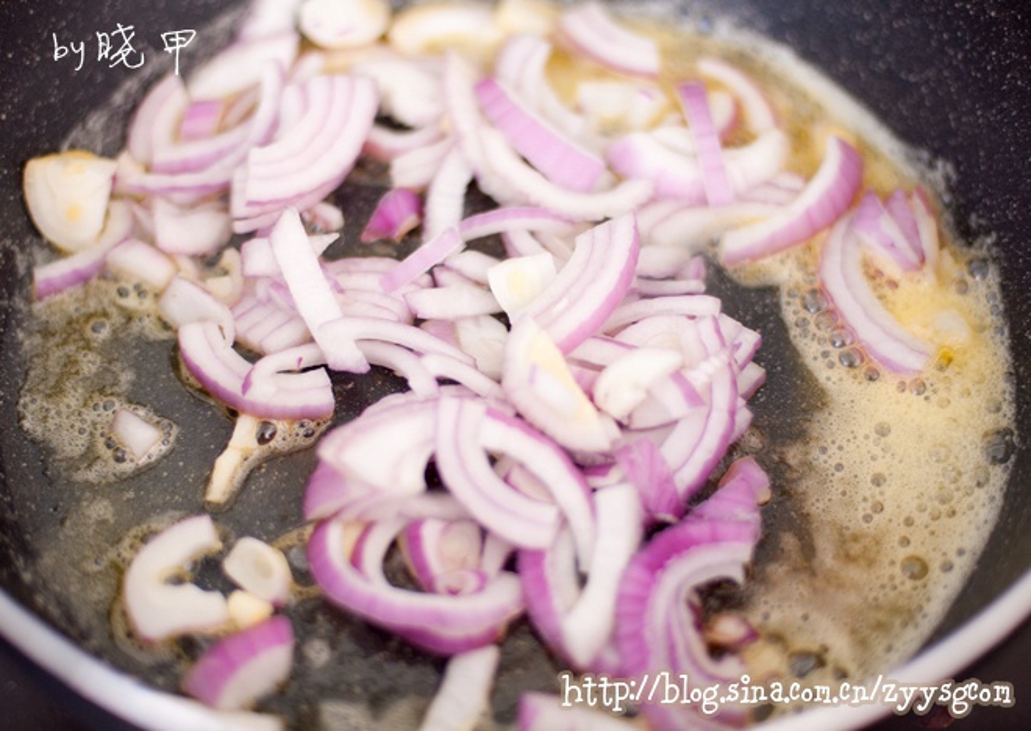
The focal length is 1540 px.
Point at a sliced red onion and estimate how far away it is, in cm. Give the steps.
Position in the image: (411, 606)
Edges: (310, 564), (503, 631)
Size in pixels = √((503 − 310)² + (631 − 564)²) = 204 px
Real size ≈ 5.5 cm
Distance = focal length × real size / size in pixels = 1540 × 5.5 / 204 = 41.5 cm
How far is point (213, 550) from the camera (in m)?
0.437
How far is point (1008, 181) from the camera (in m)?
0.504
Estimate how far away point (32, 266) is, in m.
0.489
